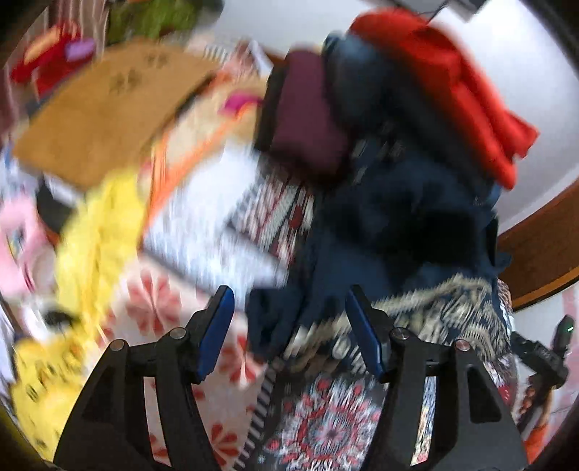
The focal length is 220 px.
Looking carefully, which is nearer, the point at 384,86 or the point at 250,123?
the point at 384,86

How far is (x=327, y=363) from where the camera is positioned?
0.136 meters

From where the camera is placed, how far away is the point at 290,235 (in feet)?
0.600

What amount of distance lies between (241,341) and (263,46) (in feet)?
2.929

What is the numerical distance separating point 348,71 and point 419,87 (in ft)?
0.186

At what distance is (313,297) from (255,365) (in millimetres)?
64

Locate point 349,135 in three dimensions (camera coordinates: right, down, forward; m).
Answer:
(0.048, -0.082, 0.165)

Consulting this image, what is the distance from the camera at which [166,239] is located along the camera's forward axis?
13.8 cm

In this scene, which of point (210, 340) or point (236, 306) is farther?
point (236, 306)

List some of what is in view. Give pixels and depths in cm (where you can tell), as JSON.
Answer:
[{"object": "red garment", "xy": [452, 83], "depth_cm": 9.2}, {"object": "plain white wall", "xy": [525, 54]}, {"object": "brown mat", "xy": [101, 116]}]

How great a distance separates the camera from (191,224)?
0.148 m

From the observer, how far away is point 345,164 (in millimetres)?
175

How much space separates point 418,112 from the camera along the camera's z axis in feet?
0.442

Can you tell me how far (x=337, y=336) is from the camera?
5.45 inches

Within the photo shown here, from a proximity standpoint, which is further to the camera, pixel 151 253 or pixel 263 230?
pixel 263 230

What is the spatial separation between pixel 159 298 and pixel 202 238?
52 mm

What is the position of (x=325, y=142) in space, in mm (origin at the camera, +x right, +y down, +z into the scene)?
(27, -72, 162)

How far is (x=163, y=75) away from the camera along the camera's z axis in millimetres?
355
